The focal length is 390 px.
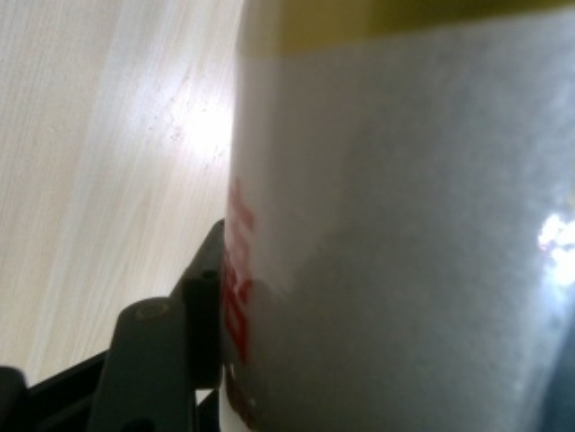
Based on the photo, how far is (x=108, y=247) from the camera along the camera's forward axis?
256mm

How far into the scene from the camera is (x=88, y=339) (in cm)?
26.7

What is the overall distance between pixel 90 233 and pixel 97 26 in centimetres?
11.5

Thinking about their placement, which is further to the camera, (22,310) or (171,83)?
(171,83)

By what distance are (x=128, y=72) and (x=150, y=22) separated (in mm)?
32

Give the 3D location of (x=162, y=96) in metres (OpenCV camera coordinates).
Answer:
(-0.082, -0.079, 0.259)

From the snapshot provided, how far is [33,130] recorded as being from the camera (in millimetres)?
181

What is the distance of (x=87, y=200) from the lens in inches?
8.87

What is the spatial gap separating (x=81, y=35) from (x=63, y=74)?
2.1 centimetres

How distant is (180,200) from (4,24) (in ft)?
0.578

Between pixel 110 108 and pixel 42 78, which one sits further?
pixel 110 108

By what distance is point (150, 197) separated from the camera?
0.281 m

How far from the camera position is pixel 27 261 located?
0.659 feet

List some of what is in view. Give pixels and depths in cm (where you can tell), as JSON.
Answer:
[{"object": "bag", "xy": [423, 234]}, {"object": "table", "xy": [56, 162], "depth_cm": 19.9}]

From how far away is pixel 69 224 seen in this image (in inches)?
8.62

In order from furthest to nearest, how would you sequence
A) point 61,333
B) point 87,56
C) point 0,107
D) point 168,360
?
point 61,333 → point 87,56 → point 0,107 → point 168,360

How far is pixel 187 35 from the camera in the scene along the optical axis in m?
0.263

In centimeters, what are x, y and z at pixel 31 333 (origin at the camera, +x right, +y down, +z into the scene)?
(-14.0, 6.5, 21.8)
